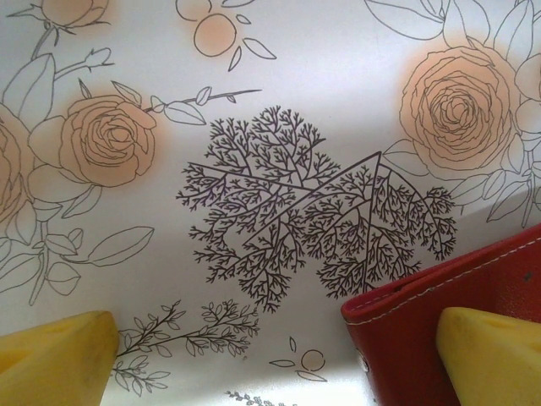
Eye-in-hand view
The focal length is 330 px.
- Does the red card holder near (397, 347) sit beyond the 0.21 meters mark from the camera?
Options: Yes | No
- No
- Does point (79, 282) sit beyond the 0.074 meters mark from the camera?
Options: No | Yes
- Yes
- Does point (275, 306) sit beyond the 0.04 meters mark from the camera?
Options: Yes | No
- Yes
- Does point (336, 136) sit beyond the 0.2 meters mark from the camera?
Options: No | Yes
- No
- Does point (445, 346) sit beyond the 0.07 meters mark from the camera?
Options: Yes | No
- Yes
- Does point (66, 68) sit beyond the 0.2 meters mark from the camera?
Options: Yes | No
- No
